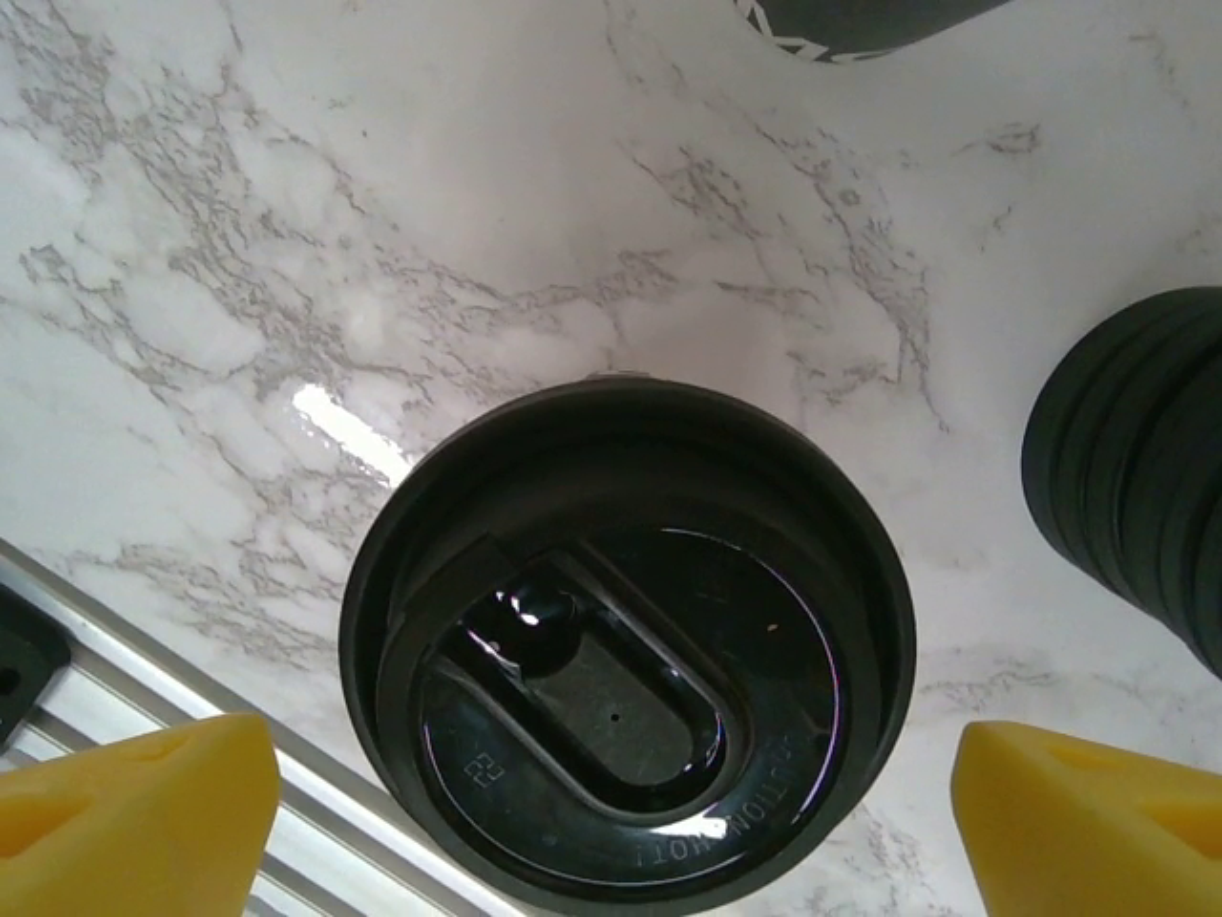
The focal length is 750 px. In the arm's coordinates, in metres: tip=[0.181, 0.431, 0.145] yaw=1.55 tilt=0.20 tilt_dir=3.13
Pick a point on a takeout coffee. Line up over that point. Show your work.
Takeout coffee: at (631, 652)
Spot straight below the gripper: (615, 716)
Offset right in the picture ≈ 0.002 m
Offset up in the picture ≈ 0.010 m
Picture right, in the arm's axes = (cos(yaw), sin(yaw)) = (cos(1.55), sin(1.55)) = (0.021, 1.000)
Picture up, in the arm's axes = (-sin(yaw), cos(yaw)) = (-1.000, 0.021)
Move = offset right × picture right + offset up × picture up = 0.002 × (0.021, 1.000) + 0.010 × (-1.000, 0.021) = (-0.010, 0.002) m
New position = tip + move = (0.181, 0.431) + (-0.010, 0.002) = (0.171, 0.433) m
Length of the move = √((-0.010)² + 0.002²) = 0.010 m
Lined up to begin with (within 0.02 m)? 0.010 < 0.02, so yes
